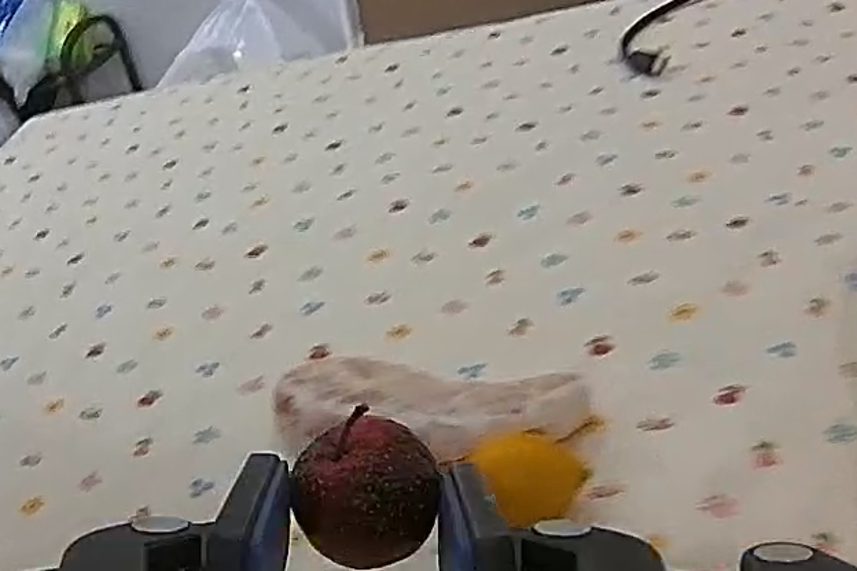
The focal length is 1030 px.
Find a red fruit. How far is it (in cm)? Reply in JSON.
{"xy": [368, 479], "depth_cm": 13.1}
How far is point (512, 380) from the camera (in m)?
0.274
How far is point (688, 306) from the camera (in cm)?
29.2
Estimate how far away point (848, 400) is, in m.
0.239
